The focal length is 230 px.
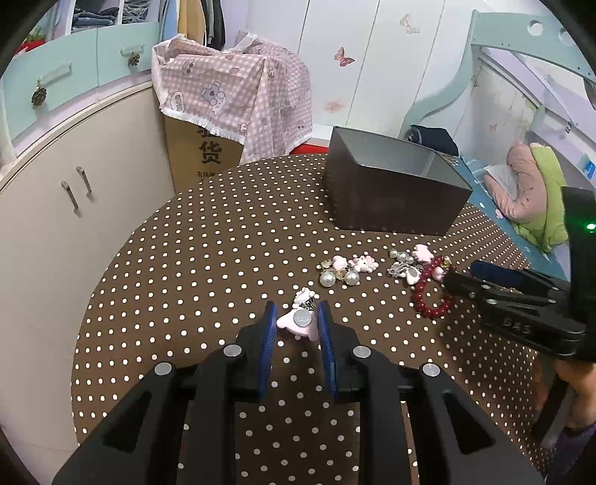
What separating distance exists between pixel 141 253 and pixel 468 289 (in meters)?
0.27

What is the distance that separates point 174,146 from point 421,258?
101.2 cm

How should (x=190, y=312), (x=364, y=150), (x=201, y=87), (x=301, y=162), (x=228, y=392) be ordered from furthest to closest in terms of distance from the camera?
(x=201, y=87), (x=301, y=162), (x=364, y=150), (x=190, y=312), (x=228, y=392)

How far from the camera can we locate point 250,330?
0.314 ft

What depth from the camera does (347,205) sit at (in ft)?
0.64

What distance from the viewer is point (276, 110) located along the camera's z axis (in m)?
0.75

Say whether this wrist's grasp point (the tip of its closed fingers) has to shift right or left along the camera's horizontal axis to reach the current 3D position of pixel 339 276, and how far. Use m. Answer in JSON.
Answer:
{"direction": "right", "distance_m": 0.031}

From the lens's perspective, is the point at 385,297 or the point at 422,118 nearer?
the point at 385,297

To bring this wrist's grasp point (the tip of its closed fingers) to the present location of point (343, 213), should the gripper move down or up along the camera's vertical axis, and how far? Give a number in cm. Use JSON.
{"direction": "up", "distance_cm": 6.8}

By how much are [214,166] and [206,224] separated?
813 millimetres

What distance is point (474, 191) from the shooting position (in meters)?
1.05

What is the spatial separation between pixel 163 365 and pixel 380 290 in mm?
157

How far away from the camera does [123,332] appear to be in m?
0.12

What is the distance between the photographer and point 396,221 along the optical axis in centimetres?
21.0

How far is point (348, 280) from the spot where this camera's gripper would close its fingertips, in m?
0.06

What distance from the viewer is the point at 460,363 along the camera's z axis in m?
0.13

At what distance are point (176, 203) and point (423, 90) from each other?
64.09 inches

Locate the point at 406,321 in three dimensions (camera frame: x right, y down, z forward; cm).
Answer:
(8.3, 5.5, 15.7)

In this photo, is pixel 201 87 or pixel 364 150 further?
pixel 201 87

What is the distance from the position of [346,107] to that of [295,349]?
5.078 ft

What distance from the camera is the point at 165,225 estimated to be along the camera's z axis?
18.9 centimetres

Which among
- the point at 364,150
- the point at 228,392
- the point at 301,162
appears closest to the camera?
the point at 228,392

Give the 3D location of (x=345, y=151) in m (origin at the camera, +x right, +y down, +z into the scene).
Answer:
(0.042, -0.087, 0.188)

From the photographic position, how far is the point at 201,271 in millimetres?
163

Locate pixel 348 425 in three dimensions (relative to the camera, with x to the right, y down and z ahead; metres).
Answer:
(0.029, 0.102, 0.105)

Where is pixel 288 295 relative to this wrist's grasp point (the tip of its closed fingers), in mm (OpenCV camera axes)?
(-7, -3, 30)

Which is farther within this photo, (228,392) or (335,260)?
(335,260)
